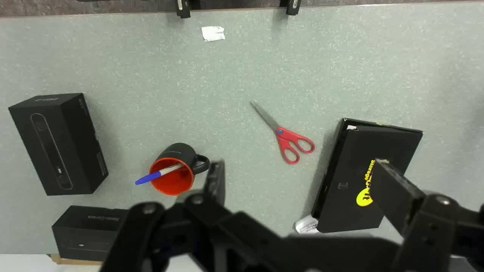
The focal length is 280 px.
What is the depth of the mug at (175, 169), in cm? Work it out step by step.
Real span ≈ 10.9 cm
Endpoints: (157, 190), (194, 150)
Span in pixels = √((194 - 157)² + (190 - 150)²) = 54 px
Depth = focal length × real span / span in pixels = 280 × 10.9 / 54 = 56.5 cm
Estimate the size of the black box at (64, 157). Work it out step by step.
Real span ≈ 21.4 cm
Endpoints: (43, 95), (78, 194)
Span in pixels = √((78 - 43)² + (194 - 95)²) = 105 px
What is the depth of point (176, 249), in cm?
11.5
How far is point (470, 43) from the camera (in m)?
0.502
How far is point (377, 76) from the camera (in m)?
0.535
